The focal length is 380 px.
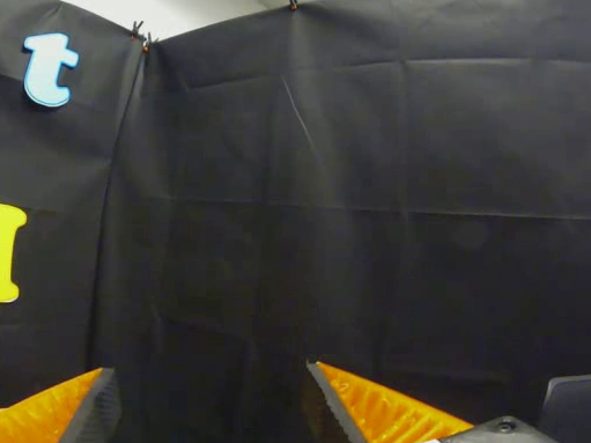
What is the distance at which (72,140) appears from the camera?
2.881ft

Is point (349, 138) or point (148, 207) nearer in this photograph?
point (349, 138)

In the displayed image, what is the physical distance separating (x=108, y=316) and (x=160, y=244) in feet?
0.981

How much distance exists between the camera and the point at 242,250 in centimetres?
81.7

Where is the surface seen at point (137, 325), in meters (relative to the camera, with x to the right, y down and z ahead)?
(-0.405, 0.320, 0.880)

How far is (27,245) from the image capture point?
77.8 centimetres

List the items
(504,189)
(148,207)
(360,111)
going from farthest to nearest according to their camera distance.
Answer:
1. (148,207)
2. (360,111)
3. (504,189)

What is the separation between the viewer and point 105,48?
0.941m

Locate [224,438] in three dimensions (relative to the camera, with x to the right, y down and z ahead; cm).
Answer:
(-13.5, 60.3, 75.1)

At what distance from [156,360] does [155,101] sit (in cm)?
83.7

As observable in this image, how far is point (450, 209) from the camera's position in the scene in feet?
2.259

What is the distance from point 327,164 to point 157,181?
0.461 metres

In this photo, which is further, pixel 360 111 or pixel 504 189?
pixel 360 111

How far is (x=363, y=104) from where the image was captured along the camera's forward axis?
775 mm

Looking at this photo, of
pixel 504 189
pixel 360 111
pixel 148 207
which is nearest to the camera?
pixel 504 189

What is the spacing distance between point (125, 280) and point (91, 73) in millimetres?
716

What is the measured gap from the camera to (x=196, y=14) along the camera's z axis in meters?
1.600

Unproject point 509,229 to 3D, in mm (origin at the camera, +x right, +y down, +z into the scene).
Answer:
(423, 22, 642)

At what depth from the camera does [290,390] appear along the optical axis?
729 mm

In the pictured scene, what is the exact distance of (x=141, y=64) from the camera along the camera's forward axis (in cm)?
105.6

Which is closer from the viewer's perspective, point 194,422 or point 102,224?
point 194,422

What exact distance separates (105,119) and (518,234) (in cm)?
112.5

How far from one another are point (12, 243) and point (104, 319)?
1.183 ft
